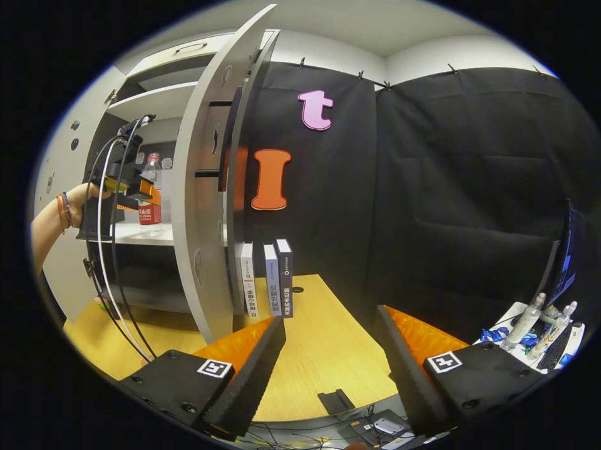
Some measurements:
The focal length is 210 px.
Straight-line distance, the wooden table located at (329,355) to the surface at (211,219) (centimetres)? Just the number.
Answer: 49.0
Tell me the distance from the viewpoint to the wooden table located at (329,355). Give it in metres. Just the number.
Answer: 0.433
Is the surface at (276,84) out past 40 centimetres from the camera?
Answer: yes
